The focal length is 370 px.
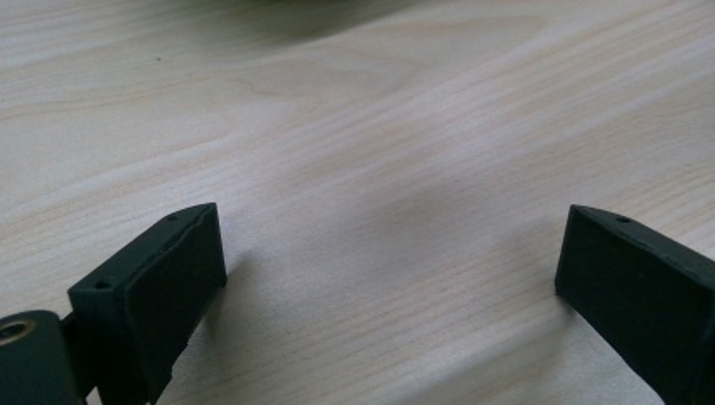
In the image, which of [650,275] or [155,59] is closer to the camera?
[650,275]

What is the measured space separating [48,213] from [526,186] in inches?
5.78

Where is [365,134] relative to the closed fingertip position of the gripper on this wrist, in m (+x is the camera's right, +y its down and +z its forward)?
(-0.007, -0.030, 0.009)

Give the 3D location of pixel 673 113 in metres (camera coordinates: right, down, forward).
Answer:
(0.109, -0.030, 0.125)

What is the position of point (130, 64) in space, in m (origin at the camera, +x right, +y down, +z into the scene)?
(-0.086, -0.052, 0.137)

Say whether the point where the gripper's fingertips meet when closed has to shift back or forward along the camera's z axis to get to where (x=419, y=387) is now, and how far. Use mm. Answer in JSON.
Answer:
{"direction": "back", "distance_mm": 25}

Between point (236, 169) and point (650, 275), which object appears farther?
point (236, 169)

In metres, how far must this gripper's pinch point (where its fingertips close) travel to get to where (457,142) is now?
0.037

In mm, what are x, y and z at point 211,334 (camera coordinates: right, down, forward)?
(-38, 34, 95)

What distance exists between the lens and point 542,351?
9.2 cm

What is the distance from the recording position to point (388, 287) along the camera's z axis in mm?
99

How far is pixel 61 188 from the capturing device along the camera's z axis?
11.4 centimetres

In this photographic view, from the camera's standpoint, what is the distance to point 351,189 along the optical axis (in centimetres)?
11.3

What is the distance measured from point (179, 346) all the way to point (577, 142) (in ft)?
0.419

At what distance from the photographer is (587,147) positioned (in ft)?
0.391

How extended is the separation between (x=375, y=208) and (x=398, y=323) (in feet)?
0.110

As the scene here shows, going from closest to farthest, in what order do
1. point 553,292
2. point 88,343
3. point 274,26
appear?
1. point 88,343
2. point 553,292
3. point 274,26

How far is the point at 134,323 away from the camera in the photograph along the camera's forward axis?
0.198ft

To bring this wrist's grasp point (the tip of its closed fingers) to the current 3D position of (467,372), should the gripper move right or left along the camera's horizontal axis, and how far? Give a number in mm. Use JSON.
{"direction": "right", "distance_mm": 18}

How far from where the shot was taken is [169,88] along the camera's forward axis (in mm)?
132

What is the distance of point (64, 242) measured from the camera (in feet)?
0.349

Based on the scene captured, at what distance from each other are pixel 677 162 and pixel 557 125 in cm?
3.8

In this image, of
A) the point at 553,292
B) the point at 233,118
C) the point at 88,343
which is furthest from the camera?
the point at 233,118

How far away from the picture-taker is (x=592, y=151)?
0.389ft

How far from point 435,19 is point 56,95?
14.5cm

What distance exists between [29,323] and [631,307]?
0.338 ft
